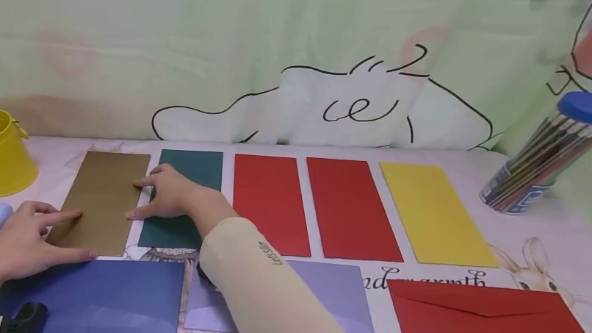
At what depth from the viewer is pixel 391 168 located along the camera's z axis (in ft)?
2.175

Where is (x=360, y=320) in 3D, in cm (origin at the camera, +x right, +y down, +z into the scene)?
(7.3, 20.0, 43.1)

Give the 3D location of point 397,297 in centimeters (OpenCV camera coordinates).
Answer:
(12.3, 18.0, 46.6)

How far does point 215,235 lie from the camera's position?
1.128 feet

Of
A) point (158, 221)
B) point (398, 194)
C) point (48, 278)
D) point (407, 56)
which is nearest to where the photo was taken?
point (48, 278)

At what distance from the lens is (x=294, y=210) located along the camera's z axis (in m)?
0.545

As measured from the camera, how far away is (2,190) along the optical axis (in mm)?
456

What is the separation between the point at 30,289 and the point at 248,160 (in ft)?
1.253

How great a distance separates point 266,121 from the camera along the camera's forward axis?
624 millimetres

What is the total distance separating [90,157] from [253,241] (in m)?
0.388

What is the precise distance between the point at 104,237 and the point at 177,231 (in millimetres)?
101

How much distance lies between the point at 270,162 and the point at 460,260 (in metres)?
0.318

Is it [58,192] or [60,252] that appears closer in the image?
[60,252]

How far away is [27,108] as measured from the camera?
0.523 metres

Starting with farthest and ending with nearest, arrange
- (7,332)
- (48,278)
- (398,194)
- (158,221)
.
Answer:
(398,194)
(158,221)
(48,278)
(7,332)

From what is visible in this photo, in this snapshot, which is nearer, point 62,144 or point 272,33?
point 272,33

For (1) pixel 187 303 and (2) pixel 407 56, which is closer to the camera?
(1) pixel 187 303

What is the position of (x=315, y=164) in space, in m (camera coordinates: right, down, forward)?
(0.032, -0.005, 0.637)

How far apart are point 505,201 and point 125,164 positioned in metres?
0.612

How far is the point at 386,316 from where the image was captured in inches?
17.47

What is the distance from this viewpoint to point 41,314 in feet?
1.115

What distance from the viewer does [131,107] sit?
560 mm

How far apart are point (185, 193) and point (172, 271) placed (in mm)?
117
